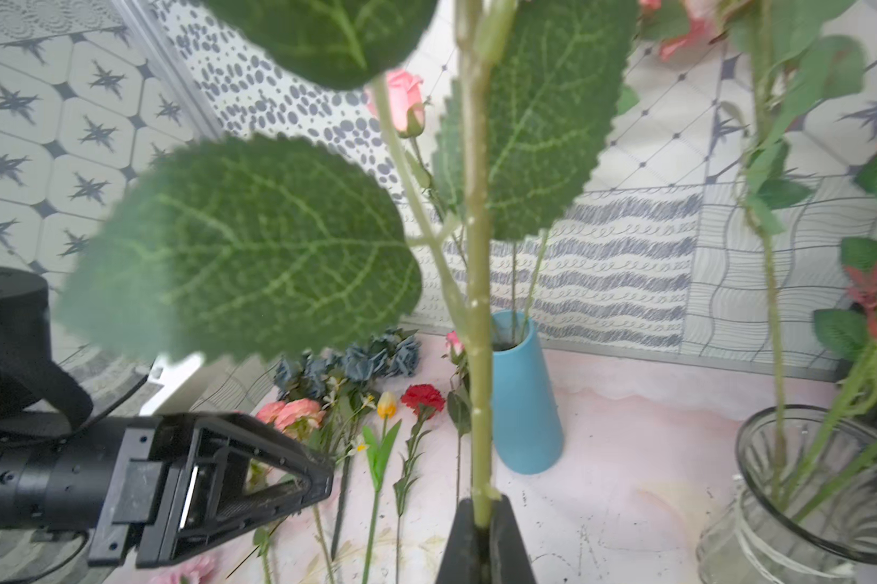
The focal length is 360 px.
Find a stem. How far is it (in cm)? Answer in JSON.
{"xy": [330, 572], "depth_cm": 46.1}
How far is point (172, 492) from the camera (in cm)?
18.1
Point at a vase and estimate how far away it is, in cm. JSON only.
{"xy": [526, 421], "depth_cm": 42.7}
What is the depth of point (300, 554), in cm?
49.5
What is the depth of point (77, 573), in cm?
55.6
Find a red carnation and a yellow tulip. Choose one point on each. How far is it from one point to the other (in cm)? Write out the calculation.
Red carnation: pixel (423, 394), depth: about 57.6 cm
Yellow tulip: pixel (387, 403), depth: about 61.7 cm
Gap across the image: about 7.2 cm
Depth gap = 61.7 - 57.6 = 4.1 cm
Straight-line distance = sqrt(gap across the image^2 + depth gap^2) = sqrt(7.2^2 + 4.1^2) = 8.3 cm
